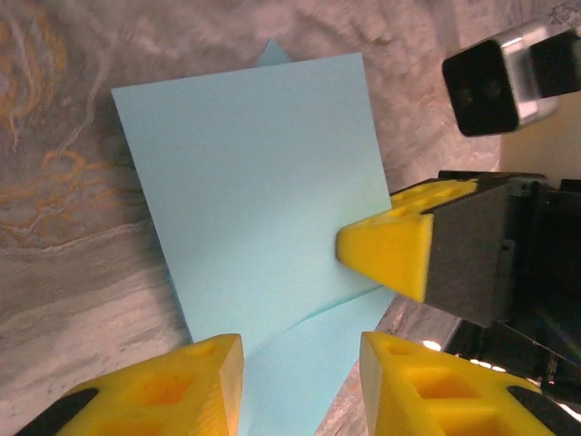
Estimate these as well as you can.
Operator: Determine whether the spot at pixel (3,282) is positioned at a distance of less than 4 centimeters from the camera. (yes/no)
Robot: no
Operator: Determine whether the spot at pixel (490,92) is positioned at a distance of less than 6.3 centimeters from the camera. (yes/no)
Robot: no
Operator: Determine whether the spot at pixel (544,129) is positioned at a distance of less than 40 centimeters from the camera. (yes/no)
Robot: yes
Operator: Determine whether the spot at pixel (553,340) is positioned at a distance of less than 8 centimeters from the camera. (yes/no)
Robot: no
Operator: Determine whether the spot at pixel (317,122) is positioned at a distance of less than 6 centimeters from the camera. (yes/no)
Robot: no
Operator: Determine whether the spot at pixel (435,227) is positioned at a distance of less than 7 centimeters from the camera. (yes/no)
Robot: no
Operator: How far from the camera would you say the spot at pixel (548,242) is?
Robot: 14.2 centimeters
